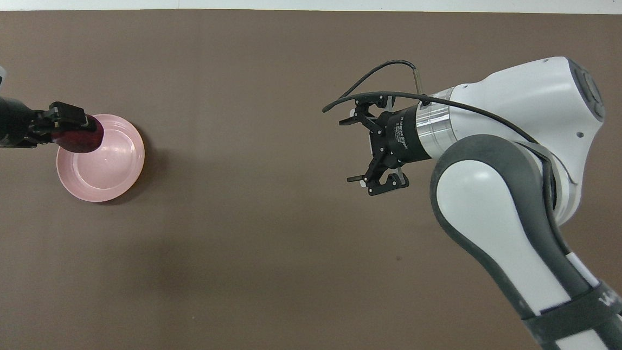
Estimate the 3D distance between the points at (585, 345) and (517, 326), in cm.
64.6
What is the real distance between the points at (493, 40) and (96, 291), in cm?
109.7
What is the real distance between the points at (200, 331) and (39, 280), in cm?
37.6
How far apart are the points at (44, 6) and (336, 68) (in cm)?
75.5
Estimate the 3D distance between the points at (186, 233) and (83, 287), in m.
0.24
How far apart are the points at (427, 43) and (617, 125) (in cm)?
49.5
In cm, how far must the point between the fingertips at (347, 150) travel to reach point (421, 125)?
18.3
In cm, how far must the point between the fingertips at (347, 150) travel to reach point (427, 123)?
19.1
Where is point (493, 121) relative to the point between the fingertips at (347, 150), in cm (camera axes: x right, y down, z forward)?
14.6, -2.8, -22.2
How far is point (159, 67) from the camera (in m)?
0.90
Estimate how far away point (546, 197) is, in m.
0.32
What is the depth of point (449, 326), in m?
0.83
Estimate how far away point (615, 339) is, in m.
0.26
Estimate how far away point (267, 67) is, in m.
0.91
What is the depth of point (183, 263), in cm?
84.2
